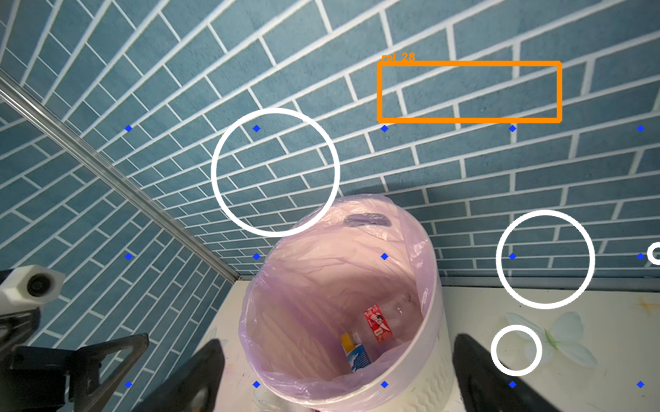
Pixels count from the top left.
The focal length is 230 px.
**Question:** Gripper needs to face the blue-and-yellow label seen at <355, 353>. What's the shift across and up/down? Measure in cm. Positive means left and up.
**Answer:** [-4.1, -33.9]

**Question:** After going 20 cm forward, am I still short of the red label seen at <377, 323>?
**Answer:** yes

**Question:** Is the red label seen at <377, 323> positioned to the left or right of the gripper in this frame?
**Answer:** right

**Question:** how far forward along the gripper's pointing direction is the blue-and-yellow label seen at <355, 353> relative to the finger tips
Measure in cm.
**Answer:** 22.9

